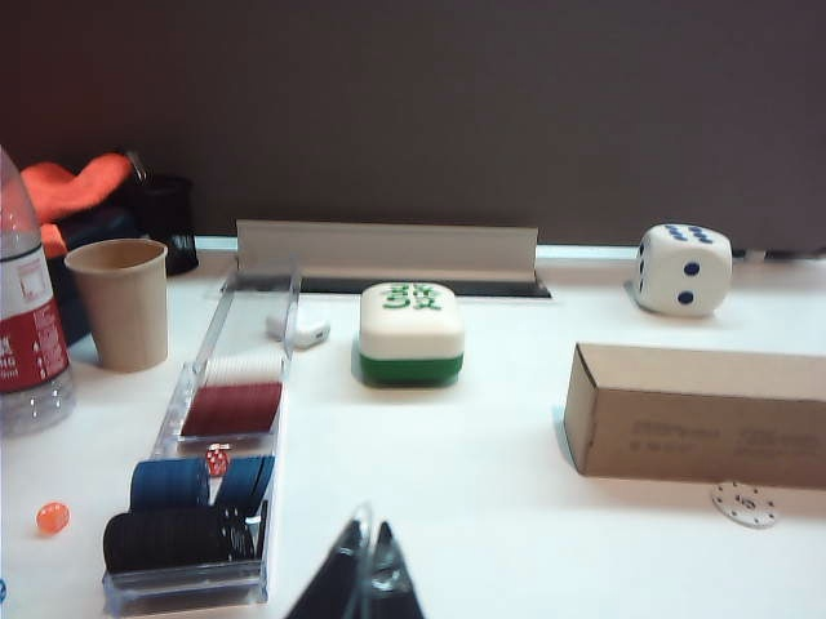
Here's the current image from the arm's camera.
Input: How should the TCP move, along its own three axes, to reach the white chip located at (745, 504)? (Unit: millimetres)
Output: right: 209 / down: 207 / forward: 202
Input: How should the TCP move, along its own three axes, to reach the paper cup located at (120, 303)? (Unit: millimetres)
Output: left: 228 / down: 136 / forward: 334
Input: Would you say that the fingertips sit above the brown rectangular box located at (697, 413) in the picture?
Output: no
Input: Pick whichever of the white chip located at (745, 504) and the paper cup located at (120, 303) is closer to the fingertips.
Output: white chip
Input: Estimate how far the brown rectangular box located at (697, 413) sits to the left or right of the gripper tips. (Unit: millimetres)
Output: right: 179
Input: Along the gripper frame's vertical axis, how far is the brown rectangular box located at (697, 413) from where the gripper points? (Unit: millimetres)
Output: down: 157
